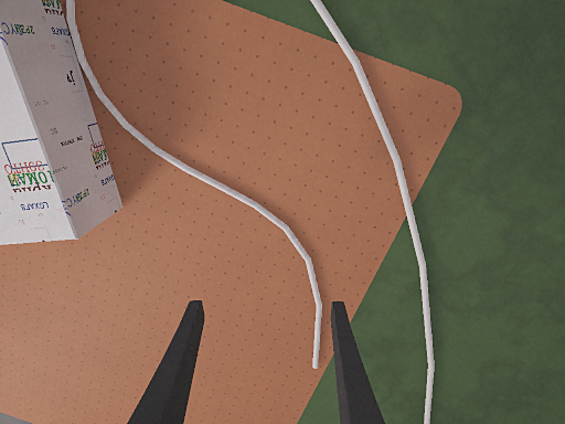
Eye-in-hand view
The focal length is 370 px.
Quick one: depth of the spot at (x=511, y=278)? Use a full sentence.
Relative to the camera, the spot at (x=511, y=278) sits at a depth of 7.4 inches.
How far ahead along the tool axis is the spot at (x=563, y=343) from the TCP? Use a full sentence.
Along where the gripper points, the separation between its tips and the spot at (x=563, y=343) is 1.0 inches.
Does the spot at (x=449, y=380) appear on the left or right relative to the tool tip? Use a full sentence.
To bring the tool in line with the spot at (x=449, y=380), nudge it right.
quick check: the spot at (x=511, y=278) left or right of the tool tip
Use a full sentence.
Relative to the end effector, the spot at (x=511, y=278) falls on the right.
